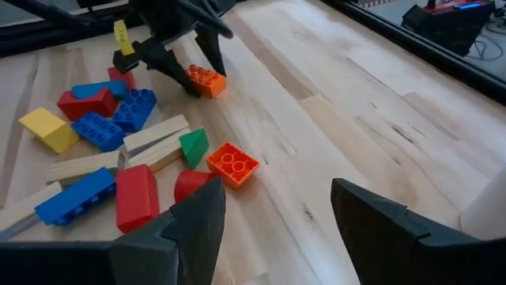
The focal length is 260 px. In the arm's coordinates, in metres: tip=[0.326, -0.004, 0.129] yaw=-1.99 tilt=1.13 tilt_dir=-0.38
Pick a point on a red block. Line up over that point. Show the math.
Red block: at (137, 207)
Going straight down, the gripper lands: below the picture
Offset right in the picture ~ -0.124 m
Offset up in the picture ~ 0.055 m
Picture right, in the arm's axes = (cos(yaw), sin(yaw)) = (cos(-1.99), sin(-1.99)) = (-0.407, -0.913)
Picture up, in the arm's axes = (-sin(yaw), cos(yaw)) = (0.913, -0.407)
Move = offset right * picture right + offset up * picture up = -0.124 * (-0.407, -0.913) + 0.055 * (0.913, -0.407) = (0.101, 0.091) m
Target = tip + move = (0.326, -0.004) + (0.101, 0.091) = (0.427, 0.087) m
Distance to move = sqrt(0.101**2 + 0.091**2) = 0.136 m
Lined up before moving (within 0.02 m)? 0.136 >= 0.02, so no
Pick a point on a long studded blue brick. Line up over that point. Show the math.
Long studded blue brick: at (132, 113)
Going straight down, the gripper lands: below the picture
Offset right in the picture ~ -0.175 m
Offset up in the picture ~ 0.188 m
Picture right, in the arm's axes = (cos(yaw), sin(yaw)) = (cos(-1.99), sin(-1.99)) = (-0.407, -0.913)
Picture up, in the arm's axes = (-sin(yaw), cos(yaw)) = (0.913, -0.407)
Move = offset right * picture right + offset up * picture up = -0.175 * (-0.407, -0.913) + 0.188 * (0.913, -0.407) = (0.243, 0.083) m
Target = tip + move = (0.326, -0.004) + (0.243, 0.083) = (0.569, 0.079) m
Distance to move = sqrt(0.243**2 + 0.083**2) = 0.257 m
Lined up before moving (within 0.02 m)? 0.257 >= 0.02, so no
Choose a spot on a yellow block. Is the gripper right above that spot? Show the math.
Yellow block: at (53, 131)
Going straight down, the gripper lands: below the picture
Offset right in the picture ~ -0.257 m
Offset up in the picture ~ 0.156 m
Picture right, in the arm's axes = (cos(yaw), sin(yaw)) = (cos(-1.99), sin(-1.99)) = (-0.407, -0.913)
Picture up, in the arm's axes = (-sin(yaw), cos(yaw)) = (0.913, -0.407)
Move = offset right * picture right + offset up * picture up = -0.257 * (-0.407, -0.913) + 0.156 * (0.913, -0.407) = (0.247, 0.171) m
Target = tip + move = (0.326, -0.004) + (0.247, 0.171) = (0.573, 0.167) m
Distance to move = sqrt(0.247**2 + 0.171**2) = 0.300 m
Lined up (within 0.02 m)? 0.300 >= 0.02, so no
